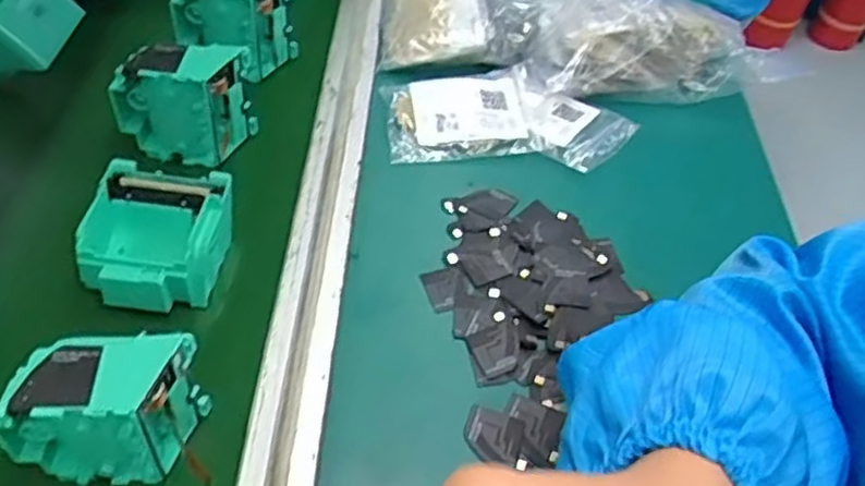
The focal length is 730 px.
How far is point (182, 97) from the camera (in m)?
0.46
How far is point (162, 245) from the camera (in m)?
0.41
